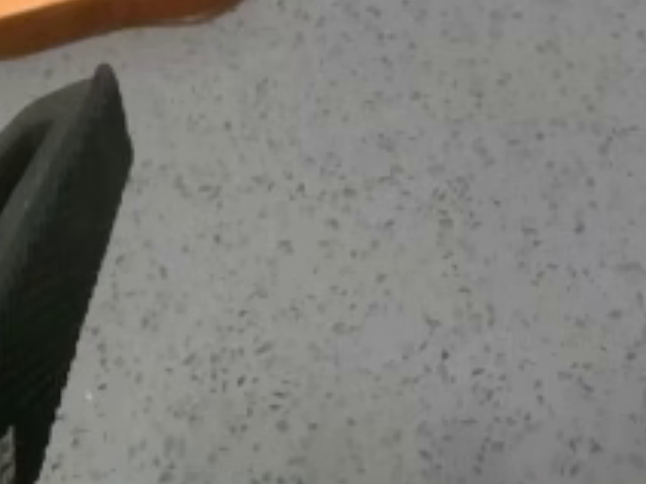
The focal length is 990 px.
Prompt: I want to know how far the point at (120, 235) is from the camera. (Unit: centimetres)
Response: 32.5 cm.

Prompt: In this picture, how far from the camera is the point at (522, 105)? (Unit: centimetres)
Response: 35.3 cm.

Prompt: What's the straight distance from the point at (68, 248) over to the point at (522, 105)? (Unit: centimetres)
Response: 27.3 cm.

